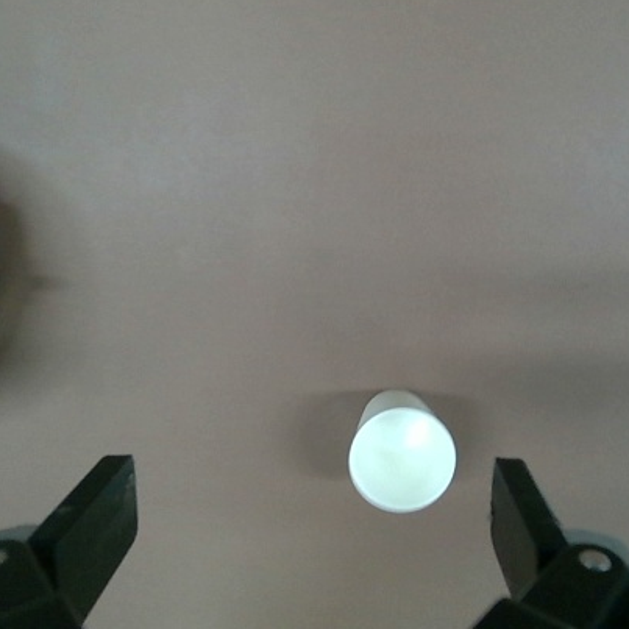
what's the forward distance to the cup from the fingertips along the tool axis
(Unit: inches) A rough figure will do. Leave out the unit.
10
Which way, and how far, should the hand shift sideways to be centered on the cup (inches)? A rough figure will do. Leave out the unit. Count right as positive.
2
